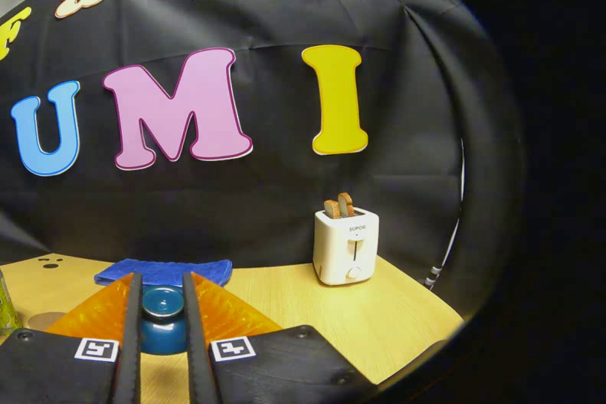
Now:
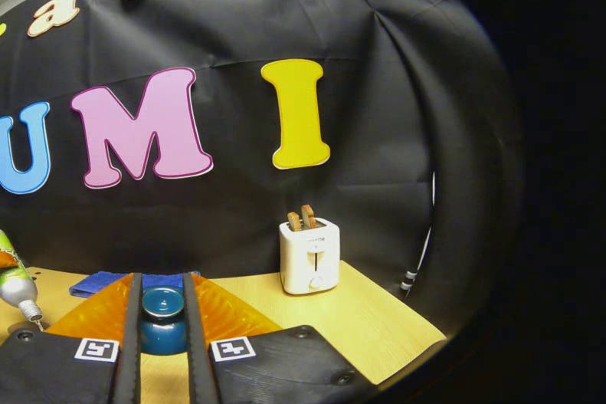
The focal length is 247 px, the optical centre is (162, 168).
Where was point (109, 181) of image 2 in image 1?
[143, 162]
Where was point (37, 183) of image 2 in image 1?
[64, 165]
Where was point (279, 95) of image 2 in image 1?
[319, 79]
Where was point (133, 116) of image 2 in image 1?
[170, 95]
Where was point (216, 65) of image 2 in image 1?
[255, 47]
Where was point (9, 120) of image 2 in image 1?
[36, 100]
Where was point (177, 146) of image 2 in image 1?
[216, 127]
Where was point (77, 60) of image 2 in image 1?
[109, 40]
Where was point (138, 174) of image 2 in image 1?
[173, 155]
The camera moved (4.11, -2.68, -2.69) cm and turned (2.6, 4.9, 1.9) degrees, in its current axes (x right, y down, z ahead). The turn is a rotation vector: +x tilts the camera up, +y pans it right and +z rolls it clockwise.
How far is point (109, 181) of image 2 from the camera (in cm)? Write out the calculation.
In image 1: (143, 162)
Lens distortion: small
Without the rotation = (143, 162) rotated by (-2.6, -4.9, -1.9) degrees = (122, 174)
Disparity in x = 122 - 109 = 13 px
Pixels from centre = 122 - 162 = -40 px
Depth = (focal length × move right - pixels from centre × move ahead) / disparity = (247 × 4.11 - (-40) × (-2.69)) / 13 = (1015.17 - 107.6) / 13 = 907.57 / 13 = 69.8 cm
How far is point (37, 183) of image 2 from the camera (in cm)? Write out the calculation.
In image 1: (64, 165)
Lens distortion: too large to triangulate
Estimated depth ≈ 76.6 cm
